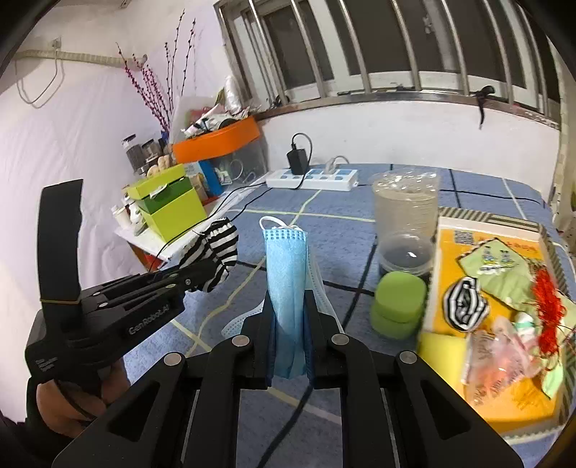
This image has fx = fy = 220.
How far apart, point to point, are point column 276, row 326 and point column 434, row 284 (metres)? Around 0.236 m, point to point.
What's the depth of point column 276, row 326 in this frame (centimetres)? It's about 9.8 cm away.
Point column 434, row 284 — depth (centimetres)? Approximately 23.3 cm.
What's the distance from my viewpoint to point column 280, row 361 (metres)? Point column 280, row 361 sits about 0.096 m away.
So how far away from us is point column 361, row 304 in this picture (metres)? About 0.250 m from the camera.
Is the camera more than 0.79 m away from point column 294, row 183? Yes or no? No
